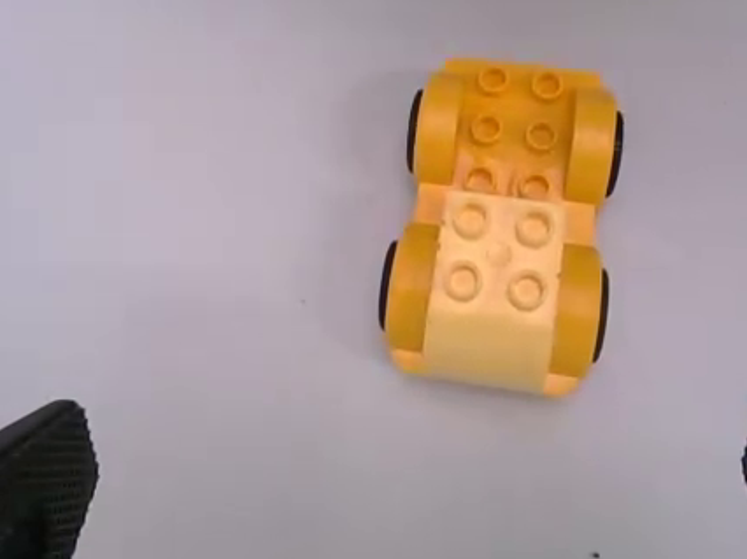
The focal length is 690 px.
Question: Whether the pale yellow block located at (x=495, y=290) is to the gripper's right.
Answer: Yes

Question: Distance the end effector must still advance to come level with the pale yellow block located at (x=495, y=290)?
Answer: 2.8 in

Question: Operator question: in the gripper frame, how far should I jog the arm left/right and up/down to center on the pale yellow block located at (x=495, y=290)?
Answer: Right 0.7 in, then down 1.0 in

